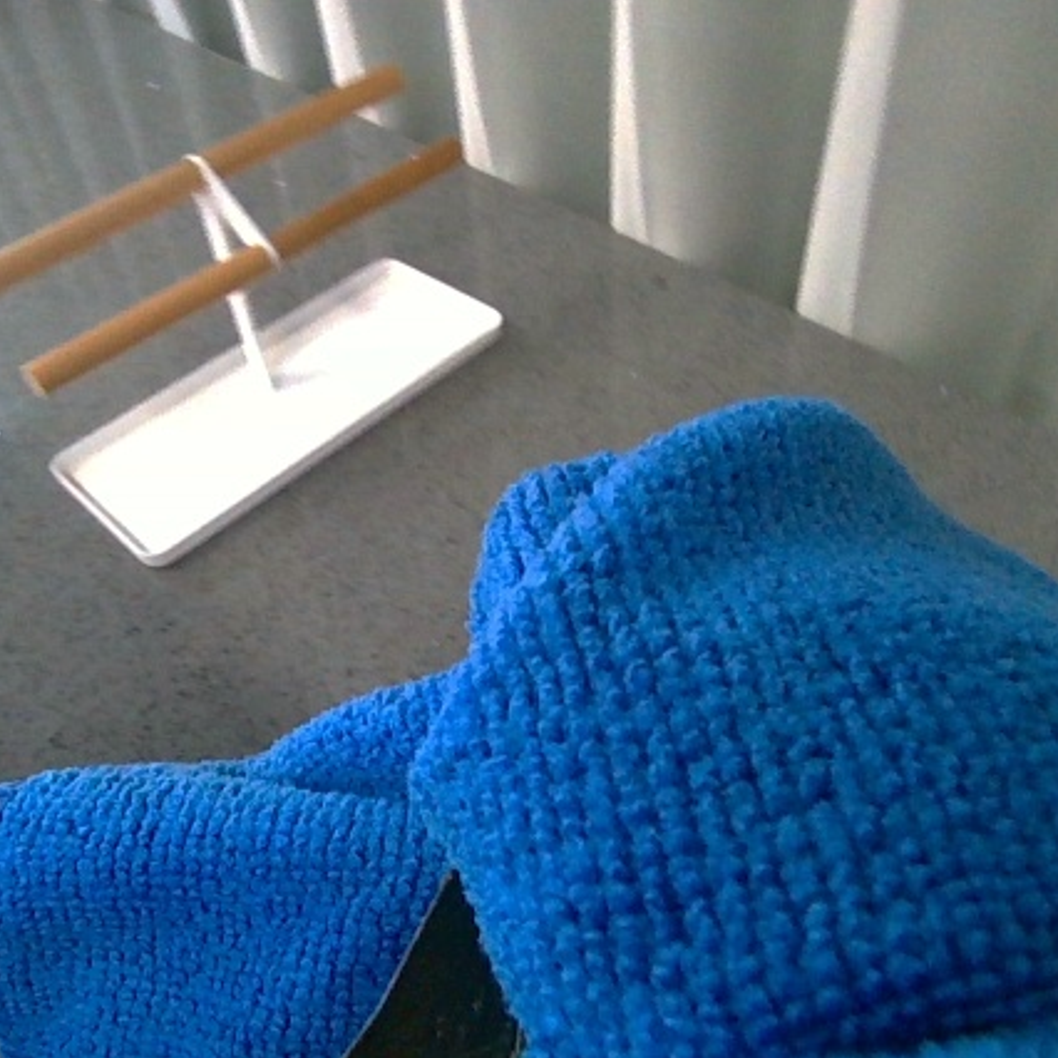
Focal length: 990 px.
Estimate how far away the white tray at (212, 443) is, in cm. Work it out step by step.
True size: about 25.7 cm
Opposite edges: (98, 518), (463, 295)
Size in the image = sqrt((463 - 98)^2 + (518 - 295)^2) = 428 px
Distance = focal length * true size / size in the image = 990 * 25.7 / 428 = 59.4 cm
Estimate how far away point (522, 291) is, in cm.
62.4
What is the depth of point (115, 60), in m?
0.973
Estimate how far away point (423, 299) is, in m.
0.619
